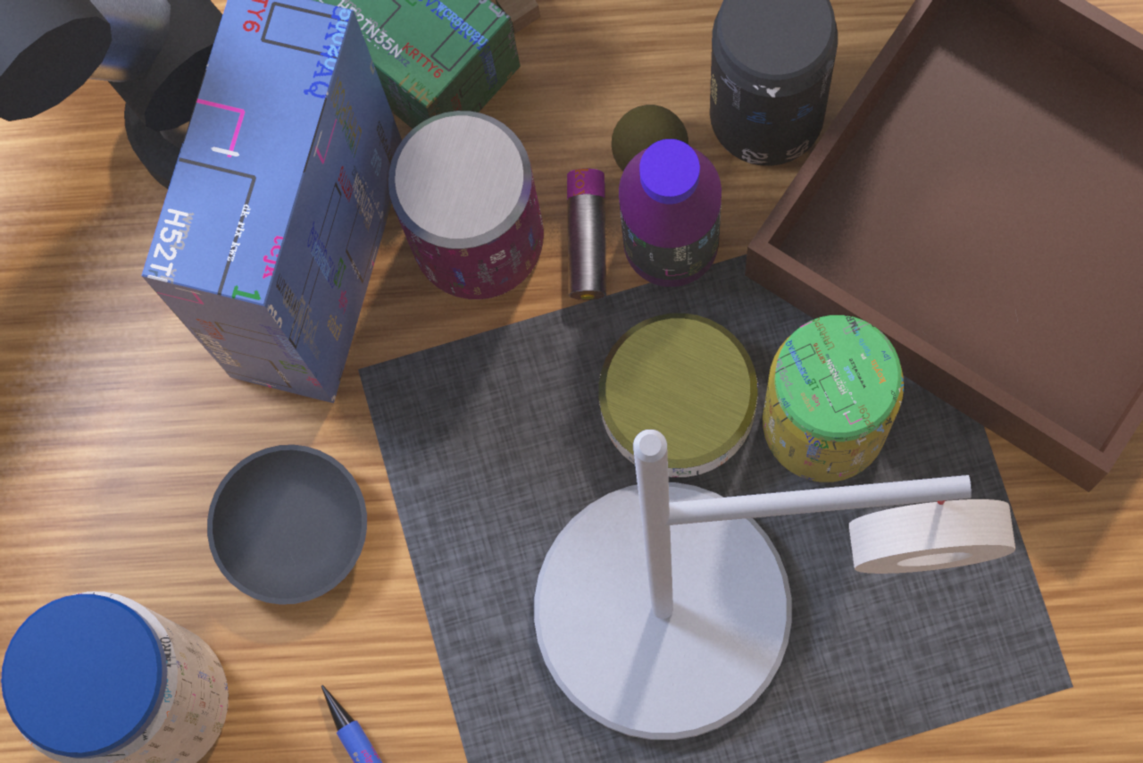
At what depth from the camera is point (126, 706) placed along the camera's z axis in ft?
3.496

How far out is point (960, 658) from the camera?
120.1cm

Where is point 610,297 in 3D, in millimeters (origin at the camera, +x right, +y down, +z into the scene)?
(22, -46, 1254)

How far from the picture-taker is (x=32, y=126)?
129.3 cm

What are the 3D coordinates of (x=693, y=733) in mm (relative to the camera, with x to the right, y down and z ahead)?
(64, 185, 1187)

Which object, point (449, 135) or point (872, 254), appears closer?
point (449, 135)

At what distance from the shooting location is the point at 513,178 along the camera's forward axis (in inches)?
45.54

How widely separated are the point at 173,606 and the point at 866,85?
46.8cm

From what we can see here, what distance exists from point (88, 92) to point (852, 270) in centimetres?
44.6

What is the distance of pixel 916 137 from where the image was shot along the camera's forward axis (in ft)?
4.142

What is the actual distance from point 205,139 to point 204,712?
29.7cm

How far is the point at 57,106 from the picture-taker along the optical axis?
4.249 feet

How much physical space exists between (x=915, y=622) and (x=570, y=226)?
0.935 ft

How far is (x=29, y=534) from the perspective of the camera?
4.070ft

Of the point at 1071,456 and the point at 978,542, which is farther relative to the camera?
the point at 1071,456

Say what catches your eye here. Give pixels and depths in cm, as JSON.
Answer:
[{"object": "can", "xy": [467, 204], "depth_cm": 115.5}, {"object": "battery", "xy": [586, 234], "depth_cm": 124.1}]

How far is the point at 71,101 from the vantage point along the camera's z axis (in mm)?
1295

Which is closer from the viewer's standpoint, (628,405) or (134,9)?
(134,9)
